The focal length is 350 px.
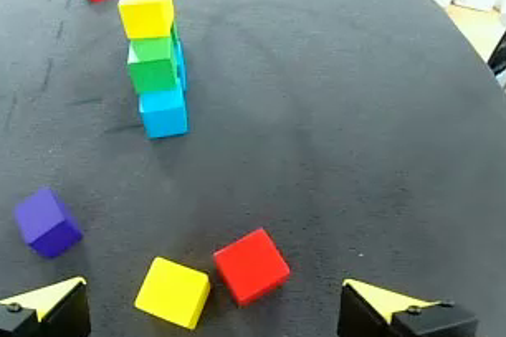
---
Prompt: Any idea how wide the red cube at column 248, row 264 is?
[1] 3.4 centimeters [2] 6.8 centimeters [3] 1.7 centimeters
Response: [1]

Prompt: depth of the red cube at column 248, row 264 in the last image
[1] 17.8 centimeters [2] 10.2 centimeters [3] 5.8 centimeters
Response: [1]

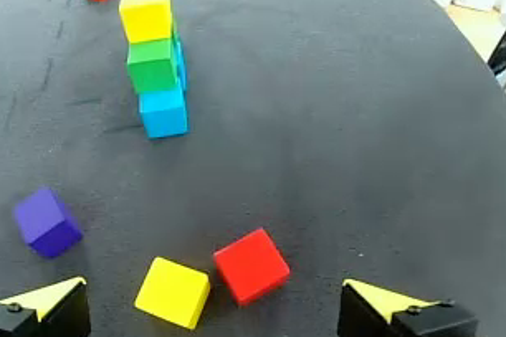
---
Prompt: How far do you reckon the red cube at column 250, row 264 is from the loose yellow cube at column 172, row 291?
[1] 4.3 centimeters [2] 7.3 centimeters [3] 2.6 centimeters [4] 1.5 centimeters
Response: [1]

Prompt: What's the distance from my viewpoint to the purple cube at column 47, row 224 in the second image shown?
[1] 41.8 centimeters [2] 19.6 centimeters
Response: [2]

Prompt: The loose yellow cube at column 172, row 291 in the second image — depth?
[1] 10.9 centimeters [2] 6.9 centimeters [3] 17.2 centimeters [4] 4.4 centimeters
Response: [3]

